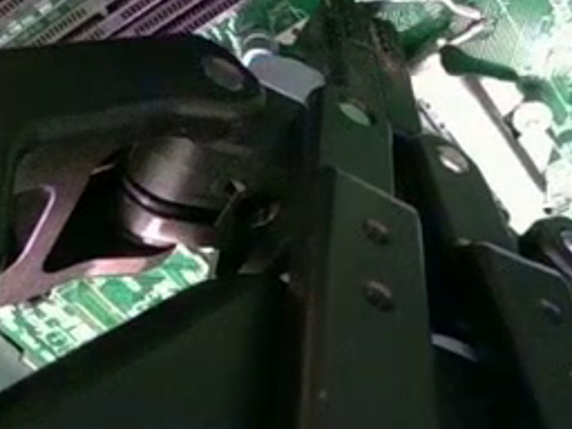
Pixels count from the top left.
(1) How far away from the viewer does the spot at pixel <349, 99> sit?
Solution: 12.4 centimeters.
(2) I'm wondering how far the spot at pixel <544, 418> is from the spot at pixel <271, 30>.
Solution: 9.3 centimeters.
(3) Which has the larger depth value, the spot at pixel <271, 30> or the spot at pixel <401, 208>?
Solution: The spot at pixel <271, 30>.
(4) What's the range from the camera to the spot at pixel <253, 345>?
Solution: 8.3 centimeters.
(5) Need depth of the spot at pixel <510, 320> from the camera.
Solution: 9.3 centimeters.
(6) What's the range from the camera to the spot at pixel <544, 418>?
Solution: 8.1 centimeters.
